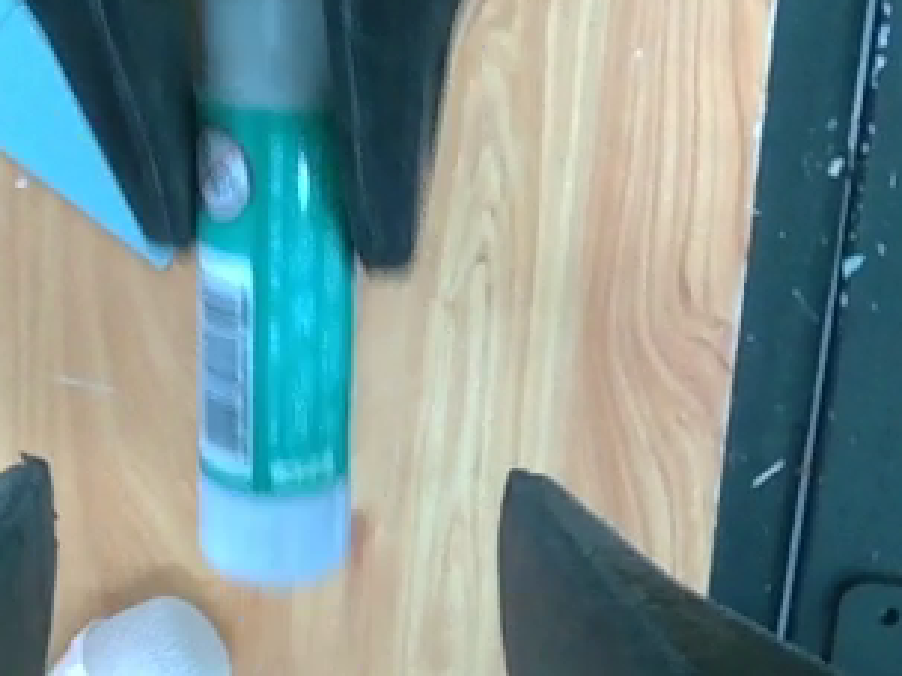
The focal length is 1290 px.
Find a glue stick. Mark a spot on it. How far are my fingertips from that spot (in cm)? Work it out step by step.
Where the fingertips would meet: pixel (279, 494), depth ≈ 14.9 cm
Glue stick: pixel (272, 227), depth ≈ 14.3 cm
Forward = object depth - fingertip depth = 14.3 - 14.9 = -0.6 cm
Right of the fingertips ≈ -0.1 cm
Down from the fingertips ≈ -3.0 cm
Distance = √(forward² + right² + down²) = √((-0.6)² + (-0.1)² + (-3.0)²) = 3.1 cm
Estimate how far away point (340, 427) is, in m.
0.16
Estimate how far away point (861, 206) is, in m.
0.39
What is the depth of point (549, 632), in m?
0.12
